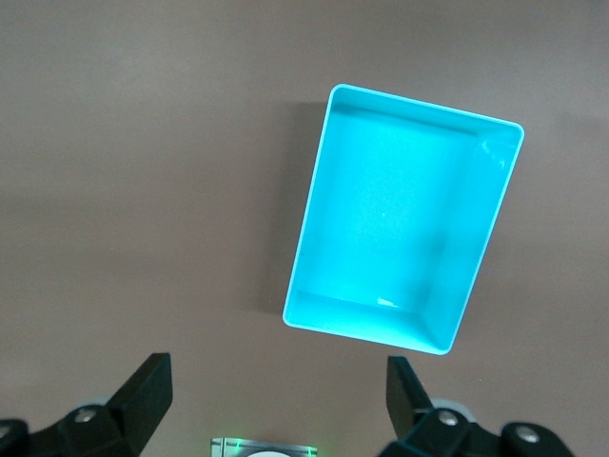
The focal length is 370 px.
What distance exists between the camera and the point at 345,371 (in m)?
0.634

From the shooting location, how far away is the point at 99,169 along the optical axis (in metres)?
0.551

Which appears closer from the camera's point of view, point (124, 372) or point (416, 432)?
point (416, 432)

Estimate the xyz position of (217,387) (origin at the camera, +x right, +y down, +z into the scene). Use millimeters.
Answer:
(-157, 277, 643)

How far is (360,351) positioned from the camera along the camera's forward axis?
62.4 cm

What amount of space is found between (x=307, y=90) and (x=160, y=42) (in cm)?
21.5

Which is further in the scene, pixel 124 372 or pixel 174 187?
pixel 124 372

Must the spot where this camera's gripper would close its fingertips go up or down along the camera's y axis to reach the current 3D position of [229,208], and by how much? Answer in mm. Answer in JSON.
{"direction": "up", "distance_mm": 93}

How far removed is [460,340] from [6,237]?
755mm

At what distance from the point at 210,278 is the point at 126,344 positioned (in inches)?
7.69

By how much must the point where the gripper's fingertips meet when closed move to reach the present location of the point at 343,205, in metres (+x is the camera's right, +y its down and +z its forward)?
(0.066, -0.098, 0.399)

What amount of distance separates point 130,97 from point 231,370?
1.522ft

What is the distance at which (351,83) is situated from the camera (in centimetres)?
52.0

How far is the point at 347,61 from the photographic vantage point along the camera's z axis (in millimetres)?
512

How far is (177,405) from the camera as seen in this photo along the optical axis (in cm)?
65.3

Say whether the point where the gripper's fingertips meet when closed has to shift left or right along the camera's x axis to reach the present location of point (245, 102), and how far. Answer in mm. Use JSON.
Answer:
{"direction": "left", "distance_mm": 76}

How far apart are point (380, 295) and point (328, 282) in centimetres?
8.7

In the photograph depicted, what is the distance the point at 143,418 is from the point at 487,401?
2.254 ft

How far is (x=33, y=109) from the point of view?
529mm

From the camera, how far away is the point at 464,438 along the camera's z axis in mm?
97

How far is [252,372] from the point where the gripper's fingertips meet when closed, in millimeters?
514

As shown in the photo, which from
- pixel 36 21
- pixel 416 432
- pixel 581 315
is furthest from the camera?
pixel 581 315

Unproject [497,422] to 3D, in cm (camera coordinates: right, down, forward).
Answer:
(34.3, 34.6, 65.7)

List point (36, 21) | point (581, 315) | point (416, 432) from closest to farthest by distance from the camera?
point (416, 432)
point (36, 21)
point (581, 315)

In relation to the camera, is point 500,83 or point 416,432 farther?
point 500,83

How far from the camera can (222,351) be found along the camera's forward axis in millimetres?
626

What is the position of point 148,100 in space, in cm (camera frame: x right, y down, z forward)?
(-22.7, -18.6, 52.6)
